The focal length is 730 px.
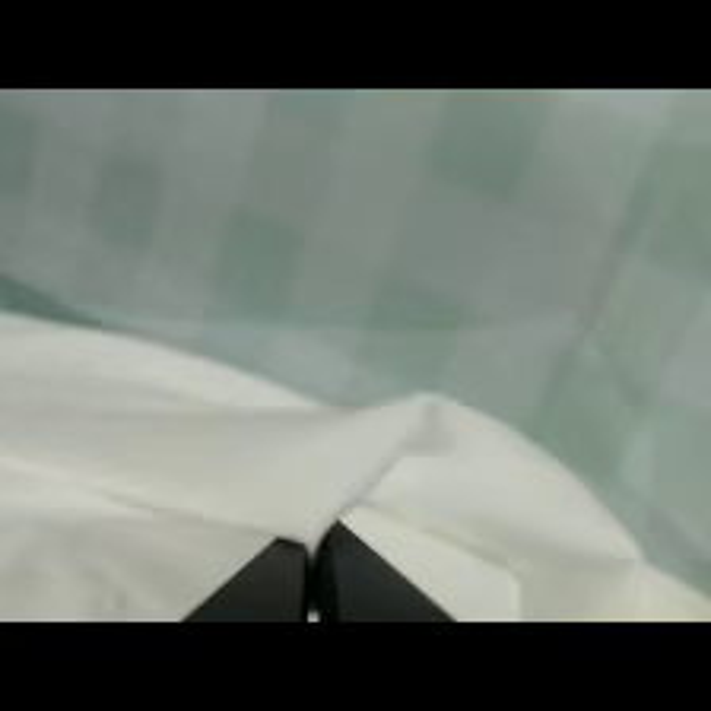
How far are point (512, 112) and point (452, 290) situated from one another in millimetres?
72

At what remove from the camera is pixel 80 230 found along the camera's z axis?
0.368 metres

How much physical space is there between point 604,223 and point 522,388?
2.82 inches

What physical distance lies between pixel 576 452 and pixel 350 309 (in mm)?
113

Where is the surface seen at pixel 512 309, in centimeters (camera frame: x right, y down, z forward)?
(8.3, -3.5, 29.6)

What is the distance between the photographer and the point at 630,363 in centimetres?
28.3

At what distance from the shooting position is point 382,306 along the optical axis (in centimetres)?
31.8

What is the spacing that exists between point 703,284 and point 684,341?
0.022 metres

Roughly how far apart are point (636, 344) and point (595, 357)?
0.015 metres

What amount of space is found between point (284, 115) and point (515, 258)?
0.117 m

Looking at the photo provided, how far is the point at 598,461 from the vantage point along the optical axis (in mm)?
297

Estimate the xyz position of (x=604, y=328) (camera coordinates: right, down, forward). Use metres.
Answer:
(0.116, -0.026, 0.284)

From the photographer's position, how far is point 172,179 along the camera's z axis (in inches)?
13.56

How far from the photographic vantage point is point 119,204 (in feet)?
1.178

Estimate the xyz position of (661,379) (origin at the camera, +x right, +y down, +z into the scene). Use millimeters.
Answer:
(136, -6, 280)

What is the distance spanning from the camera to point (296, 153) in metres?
0.318

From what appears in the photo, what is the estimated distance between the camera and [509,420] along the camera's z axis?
30.8 cm

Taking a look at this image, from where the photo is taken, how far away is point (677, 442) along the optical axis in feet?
0.927
